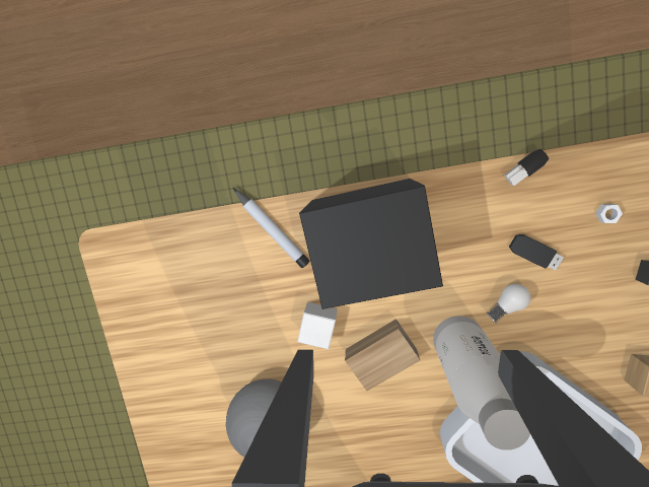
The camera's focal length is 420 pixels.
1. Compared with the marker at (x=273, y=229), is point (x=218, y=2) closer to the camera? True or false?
false
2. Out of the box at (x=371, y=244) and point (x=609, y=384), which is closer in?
The closer one is the box at (x=371, y=244).
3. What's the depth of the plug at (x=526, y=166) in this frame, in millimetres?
Its depth is about 365 millimetres.
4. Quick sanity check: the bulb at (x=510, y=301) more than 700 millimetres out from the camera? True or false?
false
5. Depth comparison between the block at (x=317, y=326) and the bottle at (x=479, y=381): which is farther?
That's the block.
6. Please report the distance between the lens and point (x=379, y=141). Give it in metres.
Looks like 0.385 metres.
